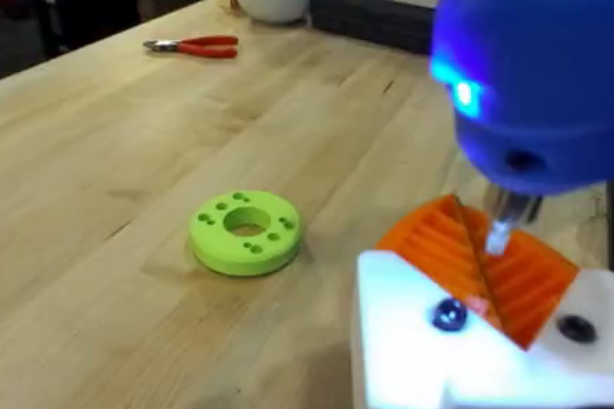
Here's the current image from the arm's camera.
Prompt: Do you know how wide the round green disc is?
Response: 8.5 cm

